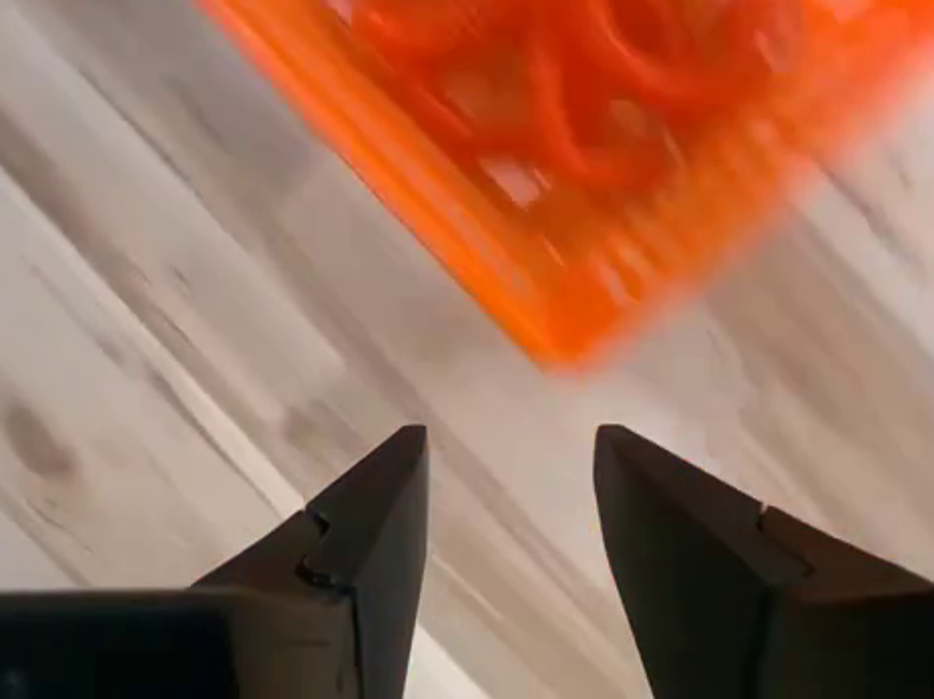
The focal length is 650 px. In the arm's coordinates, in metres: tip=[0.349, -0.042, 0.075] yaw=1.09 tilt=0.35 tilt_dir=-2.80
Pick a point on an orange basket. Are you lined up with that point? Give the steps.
Orange basket: at (649, 115)
Spot straight below the gripper: (567, 369)
Offset right in the image ≈ 0.019 m
Offset up in the image ≈ 0.067 m
Image right, in the arm's axes = (cos(yaw), sin(yaw)) = (cos(1.09), sin(1.09)) = (0.462, 0.887)
Image up, in the arm's axes = (-sin(yaw), cos(yaw)) = (-0.887, 0.462)
Move = offset right × image right + offset up × image up = 0.019 × (0.462, 0.887) + 0.067 × (-0.887, 0.462) = (-0.051, 0.048) m
Target = tip + move = (0.349, -0.042) + (-0.051, 0.048) = (0.298, 0.006) m
Length of the move = √((-0.051)² + 0.048²) = 0.070 m
Lined up (within 0.02 m)? 0.070 ≥ 0.02, so no
